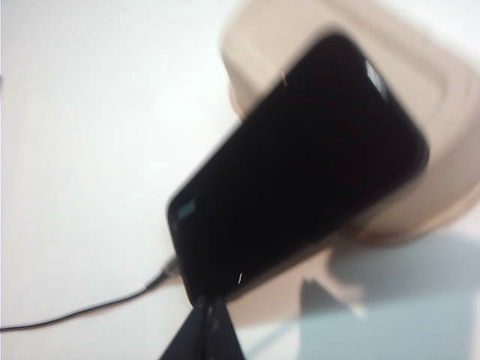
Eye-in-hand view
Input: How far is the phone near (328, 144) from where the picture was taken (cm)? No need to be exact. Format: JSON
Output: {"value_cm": 16}
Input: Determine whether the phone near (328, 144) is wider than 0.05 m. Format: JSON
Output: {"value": true}
